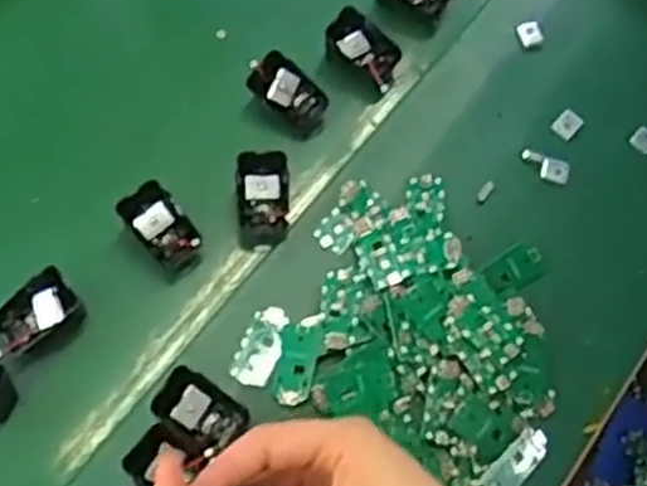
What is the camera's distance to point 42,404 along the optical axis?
70.8 cm

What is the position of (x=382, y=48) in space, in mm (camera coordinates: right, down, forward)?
(55, -179, 845)

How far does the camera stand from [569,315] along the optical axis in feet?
2.488

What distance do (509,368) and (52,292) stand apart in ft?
1.200

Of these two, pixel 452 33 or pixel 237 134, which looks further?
pixel 452 33

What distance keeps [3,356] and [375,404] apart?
0.289 m

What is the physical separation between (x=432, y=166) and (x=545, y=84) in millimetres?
148

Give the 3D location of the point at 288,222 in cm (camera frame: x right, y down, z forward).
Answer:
(-2.9, -1.7, 77.6)

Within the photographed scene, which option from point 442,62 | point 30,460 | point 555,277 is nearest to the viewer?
point 30,460

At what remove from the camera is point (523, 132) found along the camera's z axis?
821 mm

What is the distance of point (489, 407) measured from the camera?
0.710 meters

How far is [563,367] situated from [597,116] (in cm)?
24.6

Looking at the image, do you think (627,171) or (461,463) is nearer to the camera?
(461,463)

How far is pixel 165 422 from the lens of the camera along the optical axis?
26.19 inches

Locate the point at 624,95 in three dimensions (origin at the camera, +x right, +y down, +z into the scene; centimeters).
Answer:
(28.0, -13.7, 84.5)

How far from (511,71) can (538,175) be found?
112 millimetres

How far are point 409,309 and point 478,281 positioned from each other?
63 millimetres

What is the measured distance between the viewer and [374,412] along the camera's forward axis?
2.313 feet

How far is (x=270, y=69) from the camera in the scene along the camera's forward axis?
807mm

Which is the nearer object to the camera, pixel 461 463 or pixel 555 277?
pixel 461 463

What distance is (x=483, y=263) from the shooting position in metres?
0.771

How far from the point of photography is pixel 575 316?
0.760 m

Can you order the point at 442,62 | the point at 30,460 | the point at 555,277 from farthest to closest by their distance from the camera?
the point at 442,62
the point at 555,277
the point at 30,460
